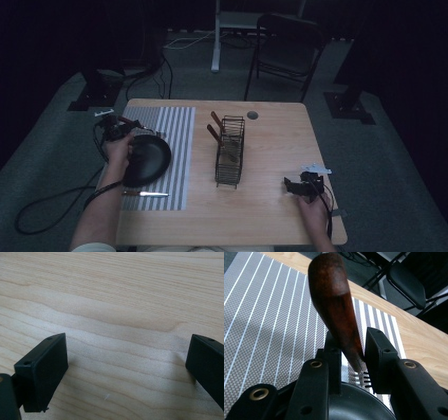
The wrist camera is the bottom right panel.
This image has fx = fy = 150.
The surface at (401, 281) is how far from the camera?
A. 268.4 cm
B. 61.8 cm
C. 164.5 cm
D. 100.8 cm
D. 100.8 cm
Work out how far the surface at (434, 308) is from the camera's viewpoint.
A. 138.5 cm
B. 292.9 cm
A. 138.5 cm
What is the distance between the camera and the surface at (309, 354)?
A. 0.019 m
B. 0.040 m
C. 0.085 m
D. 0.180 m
D. 0.180 m
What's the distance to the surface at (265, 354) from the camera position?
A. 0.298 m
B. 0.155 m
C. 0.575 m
B. 0.155 m
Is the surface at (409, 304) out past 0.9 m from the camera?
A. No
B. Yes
B. Yes
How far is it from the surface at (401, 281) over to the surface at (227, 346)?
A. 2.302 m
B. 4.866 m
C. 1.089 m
C. 1.089 m
